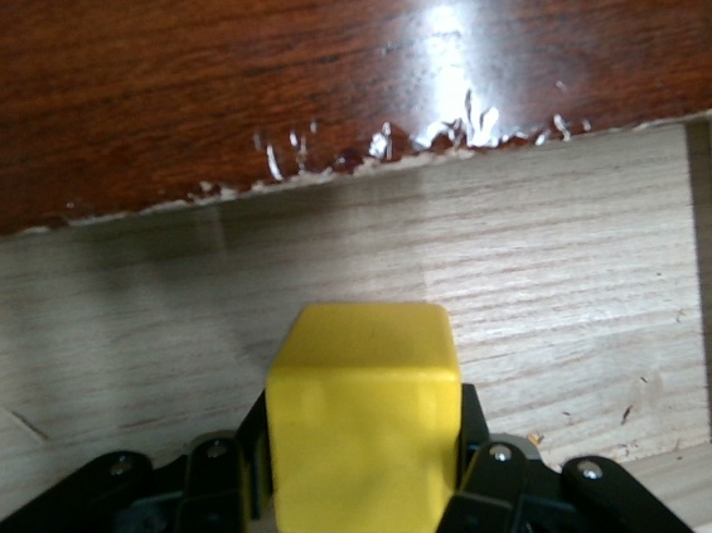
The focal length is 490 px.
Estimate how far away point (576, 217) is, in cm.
18.3
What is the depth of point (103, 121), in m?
0.080
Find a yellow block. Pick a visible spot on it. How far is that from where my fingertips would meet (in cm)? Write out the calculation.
Where the fingertips would meet: pixel (374, 410), depth ≈ 16.4 cm
Yellow block: pixel (366, 384), depth ≈ 12.2 cm
Ahead = object depth − fingertip depth = 12.2 − 16.4 = -4.2 cm
Right of the fingertips ≈ 0.1 cm
Down from the fingertips ≈ -2.2 cm
Total distance = √(ahead² + right² + down²) = √((-4.2)² + 0.1² + (-2.2)²) = 4.7 cm
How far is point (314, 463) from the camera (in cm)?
12.4
